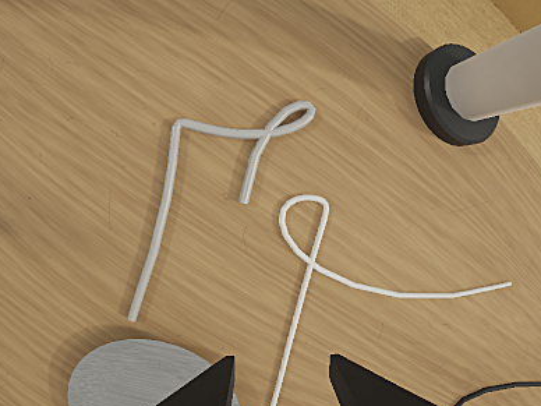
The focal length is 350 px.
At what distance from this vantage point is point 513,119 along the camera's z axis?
1.312 meters

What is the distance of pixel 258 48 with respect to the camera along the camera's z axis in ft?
0.797

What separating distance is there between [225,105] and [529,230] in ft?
1.061

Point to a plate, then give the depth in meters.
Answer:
(131, 385), 0.232 meters

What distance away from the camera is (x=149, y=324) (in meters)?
0.237

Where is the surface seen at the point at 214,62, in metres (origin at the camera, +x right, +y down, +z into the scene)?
(-0.041, -0.103, 0.238)

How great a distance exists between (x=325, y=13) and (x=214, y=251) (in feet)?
0.678

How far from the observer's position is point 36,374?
221 millimetres

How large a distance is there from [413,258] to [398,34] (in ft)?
0.627

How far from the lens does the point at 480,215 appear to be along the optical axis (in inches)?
11.03

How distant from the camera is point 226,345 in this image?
0.809 feet

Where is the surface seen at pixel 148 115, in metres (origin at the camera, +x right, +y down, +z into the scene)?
(-0.087, -0.063, 0.232)

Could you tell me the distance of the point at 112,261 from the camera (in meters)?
0.231

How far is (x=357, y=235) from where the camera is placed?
0.853 ft

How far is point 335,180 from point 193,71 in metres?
0.132
